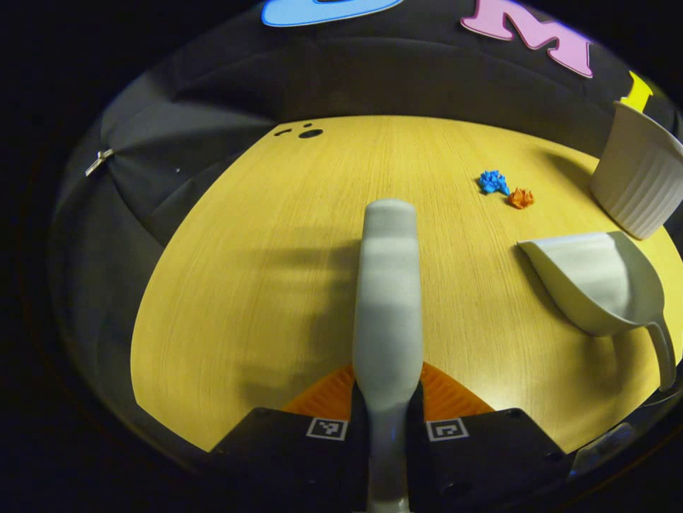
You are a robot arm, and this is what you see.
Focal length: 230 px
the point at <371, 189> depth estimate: 0.270 m
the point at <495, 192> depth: 0.245 m
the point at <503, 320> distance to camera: 0.149 m
